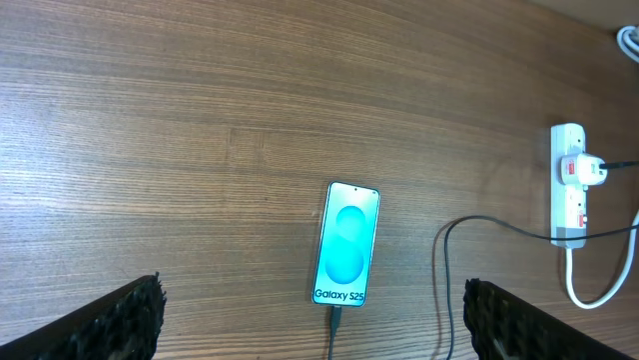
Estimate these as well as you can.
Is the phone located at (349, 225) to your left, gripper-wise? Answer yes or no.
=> No
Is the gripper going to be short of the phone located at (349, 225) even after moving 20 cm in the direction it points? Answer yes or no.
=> Yes
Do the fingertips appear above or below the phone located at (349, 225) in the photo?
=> Below
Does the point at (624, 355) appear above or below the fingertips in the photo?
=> Below
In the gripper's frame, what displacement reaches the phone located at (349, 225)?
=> Right 3.6 cm, down 15.2 cm, forward 26.3 cm
